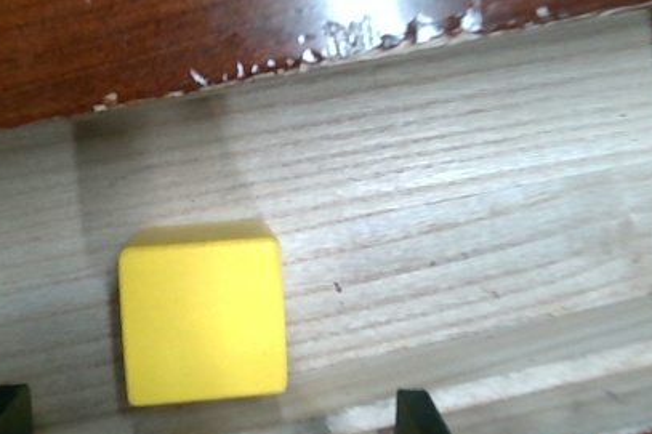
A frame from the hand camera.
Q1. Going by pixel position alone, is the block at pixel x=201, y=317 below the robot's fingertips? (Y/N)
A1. N.

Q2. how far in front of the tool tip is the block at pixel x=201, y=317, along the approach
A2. That'd be 2.9 cm.

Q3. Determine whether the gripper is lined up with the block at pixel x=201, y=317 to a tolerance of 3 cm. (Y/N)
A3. Y

